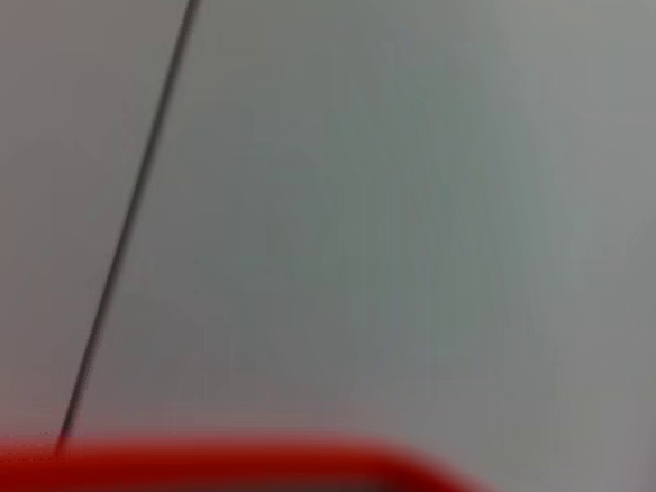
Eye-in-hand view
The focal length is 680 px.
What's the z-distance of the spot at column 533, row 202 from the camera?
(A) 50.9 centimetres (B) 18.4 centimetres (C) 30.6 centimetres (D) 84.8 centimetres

A

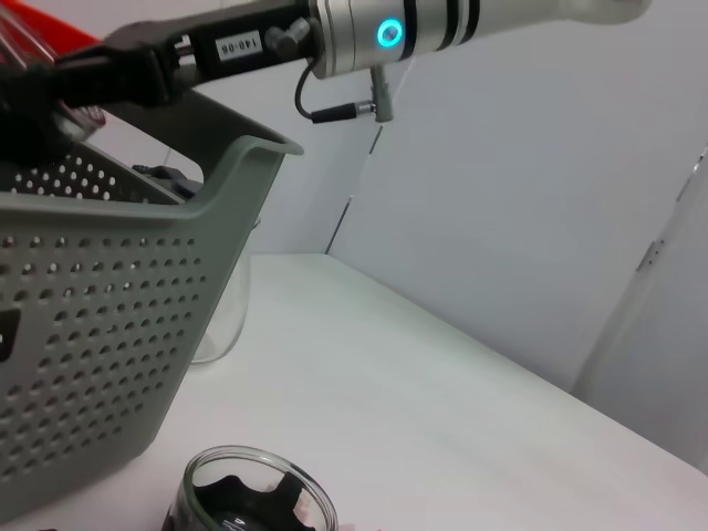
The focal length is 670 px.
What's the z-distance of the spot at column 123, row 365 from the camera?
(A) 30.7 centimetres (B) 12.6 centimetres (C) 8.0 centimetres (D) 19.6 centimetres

A

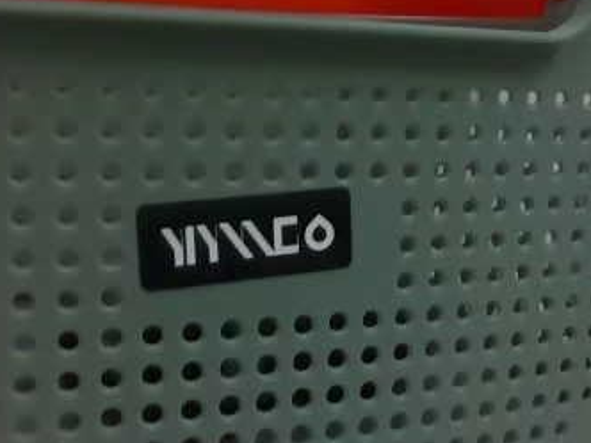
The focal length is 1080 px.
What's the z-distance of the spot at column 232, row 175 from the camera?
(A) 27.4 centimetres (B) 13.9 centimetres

A

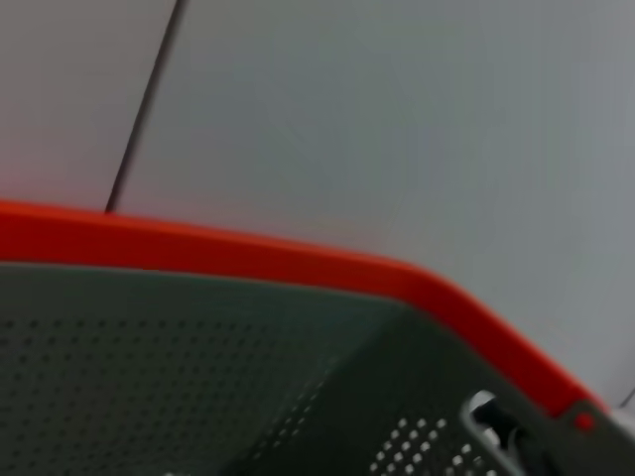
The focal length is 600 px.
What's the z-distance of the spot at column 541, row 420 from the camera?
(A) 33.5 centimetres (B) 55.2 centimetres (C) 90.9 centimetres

A

